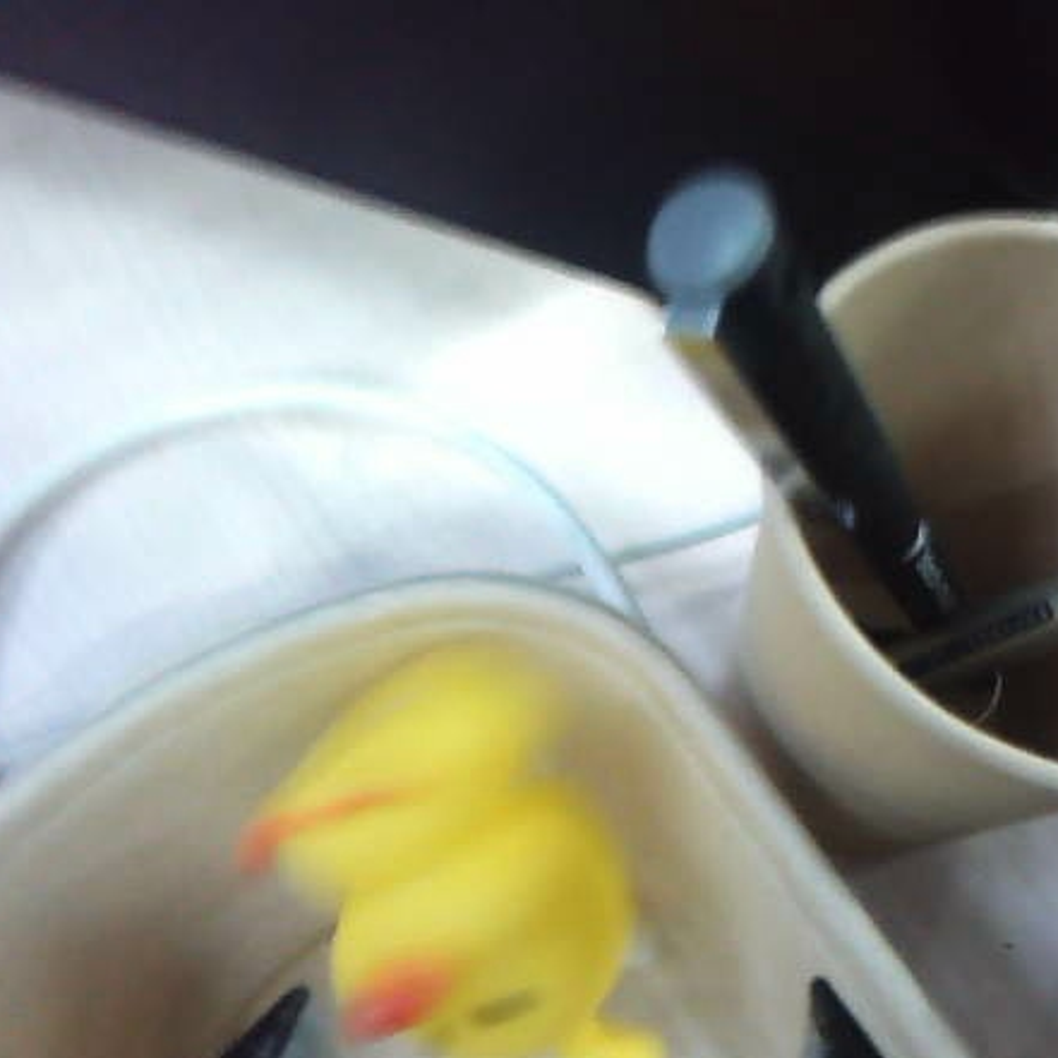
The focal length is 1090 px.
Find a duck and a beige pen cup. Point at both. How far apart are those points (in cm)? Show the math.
Duck: at (459, 876), depth ≈ 15.1 cm
Beige pen cup: at (1047, 514), depth ≈ 16.5 cm
Offset across the image ≈ 10.0 cm
Depth offset = 16.5 − 15.1 = 1.4 cm
Total distance = √(offset across the image² + depth offset²) = √(10.0² + 1.4²) = 10.1 cm
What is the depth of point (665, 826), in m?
0.158
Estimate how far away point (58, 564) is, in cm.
20.0
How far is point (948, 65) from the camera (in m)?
0.128
